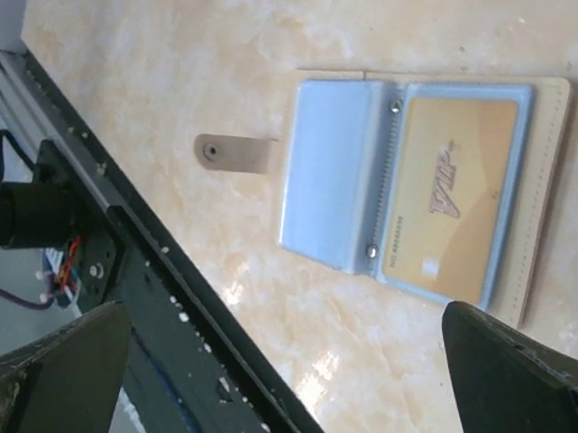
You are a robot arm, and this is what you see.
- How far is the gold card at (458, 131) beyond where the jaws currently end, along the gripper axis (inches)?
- approximately 4.0 inches
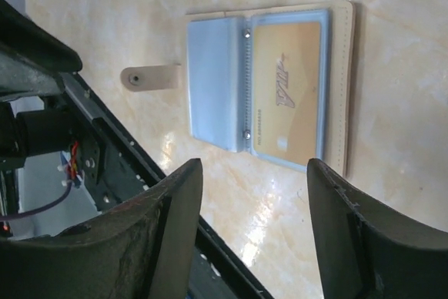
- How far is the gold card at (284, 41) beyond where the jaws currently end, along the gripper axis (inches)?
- approximately 3.4 inches
